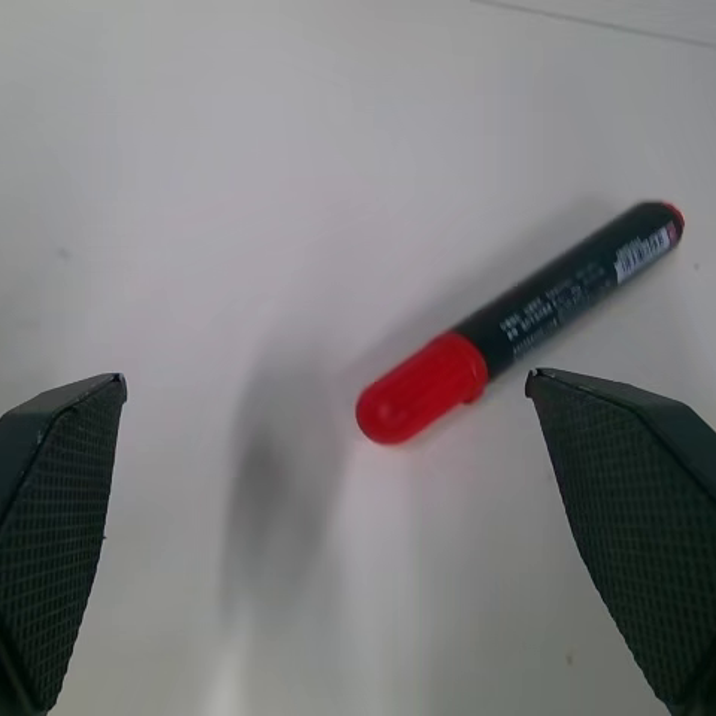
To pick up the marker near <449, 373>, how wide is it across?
0.6 inches.
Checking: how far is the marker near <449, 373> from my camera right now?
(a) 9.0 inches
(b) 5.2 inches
(b)
